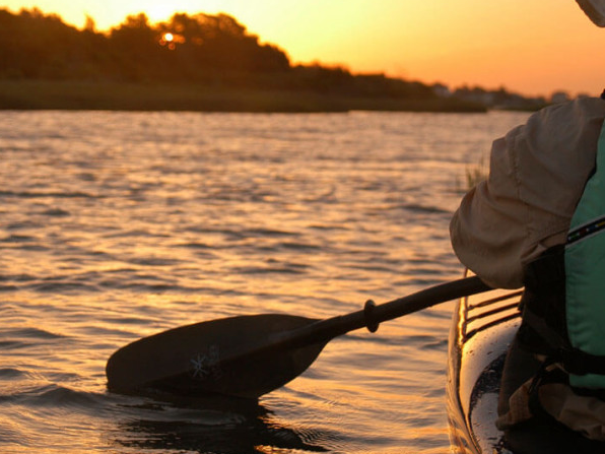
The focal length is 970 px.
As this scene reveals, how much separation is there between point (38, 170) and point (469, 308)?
1221 cm

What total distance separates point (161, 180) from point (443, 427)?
11128mm

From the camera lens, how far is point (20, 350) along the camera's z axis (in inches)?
206

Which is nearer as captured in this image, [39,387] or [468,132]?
[39,387]

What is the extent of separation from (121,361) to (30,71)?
55.9 m

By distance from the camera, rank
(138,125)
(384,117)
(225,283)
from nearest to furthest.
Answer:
1. (225,283)
2. (138,125)
3. (384,117)

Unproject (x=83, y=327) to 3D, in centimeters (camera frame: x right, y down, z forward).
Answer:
(-128, 59, 578)

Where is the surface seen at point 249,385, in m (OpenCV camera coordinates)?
(-0.25, 0.74, 4.56)

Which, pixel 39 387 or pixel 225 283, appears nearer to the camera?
pixel 39 387

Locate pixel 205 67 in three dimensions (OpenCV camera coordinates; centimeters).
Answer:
(-755, -1242, 7615)

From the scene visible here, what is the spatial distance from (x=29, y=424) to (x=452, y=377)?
1839 mm

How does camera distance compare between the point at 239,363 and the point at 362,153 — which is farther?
the point at 362,153

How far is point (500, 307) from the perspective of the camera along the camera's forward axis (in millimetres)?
3808

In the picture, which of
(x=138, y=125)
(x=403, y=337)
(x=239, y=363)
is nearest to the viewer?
(x=239, y=363)

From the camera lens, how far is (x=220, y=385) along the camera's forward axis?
4581 millimetres

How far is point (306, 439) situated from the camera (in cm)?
410

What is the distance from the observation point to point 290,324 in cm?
448

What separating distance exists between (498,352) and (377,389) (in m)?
1.63

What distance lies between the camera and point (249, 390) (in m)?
4.57

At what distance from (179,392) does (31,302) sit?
83.7 inches

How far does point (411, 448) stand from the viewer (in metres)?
3.99

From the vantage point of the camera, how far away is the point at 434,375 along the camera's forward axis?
5.08 m

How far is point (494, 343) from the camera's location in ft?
11.0
